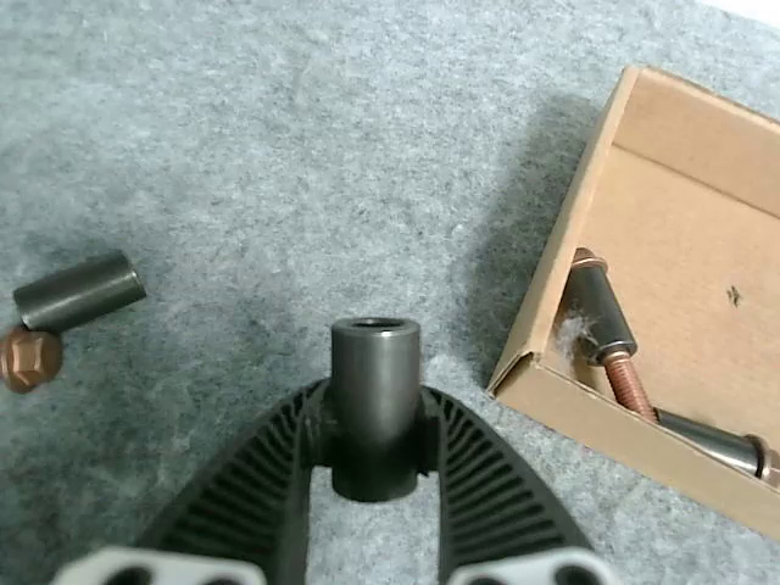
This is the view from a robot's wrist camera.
Input: Could you tell me the width of the dark metal sleeve at pixel 74,295, in mm? Return JSON.
Output: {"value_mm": 17}
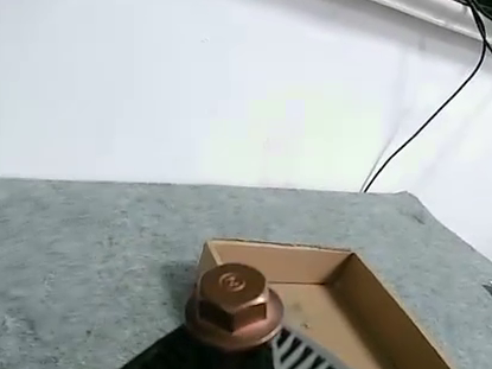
Input: Could you tell me the width of the copper bolt at pixel 232,313, in mm? Return JSON.
Output: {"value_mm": 20}
